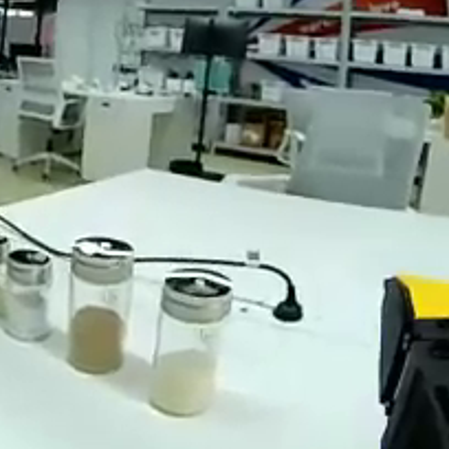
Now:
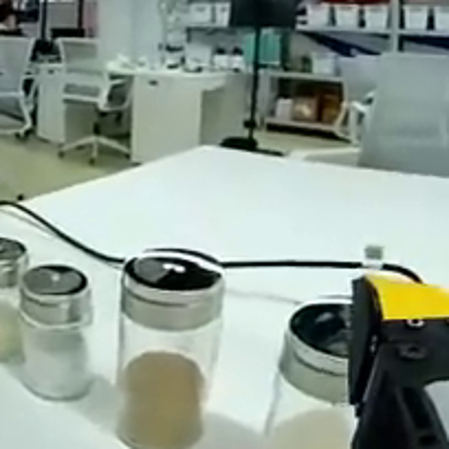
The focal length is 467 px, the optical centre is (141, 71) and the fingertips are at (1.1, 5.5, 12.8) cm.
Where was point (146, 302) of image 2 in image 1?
[89, 270]
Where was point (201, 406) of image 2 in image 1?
[122, 342]
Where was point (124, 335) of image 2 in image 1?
[72, 298]
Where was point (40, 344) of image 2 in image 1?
[18, 301]
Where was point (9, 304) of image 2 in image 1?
out of view
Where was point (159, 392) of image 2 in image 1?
[95, 334]
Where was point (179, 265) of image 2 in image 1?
[112, 248]
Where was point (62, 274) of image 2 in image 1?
[32, 254]
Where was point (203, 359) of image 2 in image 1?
[121, 310]
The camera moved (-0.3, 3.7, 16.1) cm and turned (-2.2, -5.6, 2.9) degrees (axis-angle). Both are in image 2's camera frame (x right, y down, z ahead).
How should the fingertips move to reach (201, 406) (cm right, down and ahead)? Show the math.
Match in image 1: (122, 342)
Lens distortion: too large to triangulate
Estimated depth ~ 21.3 cm
Right of the camera ~ 3.4 cm
Down from the camera ~ 19.0 cm
From the fingertips = (right, down, depth) - fingertips = (3.4, 19.0, 21.3) - (1.1, 5.5, 12.8) = (2.3, 13.5, 8.5) cm
Is that point where the fingertips would close? no
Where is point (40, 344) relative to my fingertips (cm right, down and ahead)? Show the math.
Match in image 1: (18, 301)
Lens distortion: large, but it mostly cancels out here
Without the rotation = (18, 301) rotated by (2.2, 5.6, -2.9) degrees = (78, 280)
Parallax in y = 280 - 344 = -64 px
Pixels from centre = 280 - 71 = 209 px
Depth = (focal length * move down - pixels from centre * move ahead) / parallax = (467 * 3.7 - 209 * 16.1) / (-64) = (1727.9 - 3364.9) / (-64) = -1637 / (-64) = 25.6 cm
Right of the camera ~ -6.4 cm
Down from the camera ~ 17.5 cm
From the fingertips = (right, down, depth) - fingertips = (-6.4, 17.5, 25.6) - (1.1, 5.5, 12.8) = (-7.5, 12.0, 12.8) cm
Is that point where the fingertips would close? no
